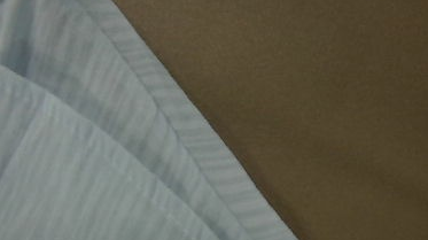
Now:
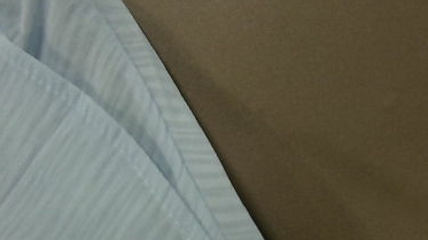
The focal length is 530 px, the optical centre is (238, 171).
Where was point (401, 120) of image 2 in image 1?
out of view
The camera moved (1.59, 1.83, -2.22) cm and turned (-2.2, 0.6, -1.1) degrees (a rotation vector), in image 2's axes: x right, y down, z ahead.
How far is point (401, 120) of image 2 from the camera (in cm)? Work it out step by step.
Match in image 1: out of view, so can't triangulate
Depth by eye: about 18.8 cm
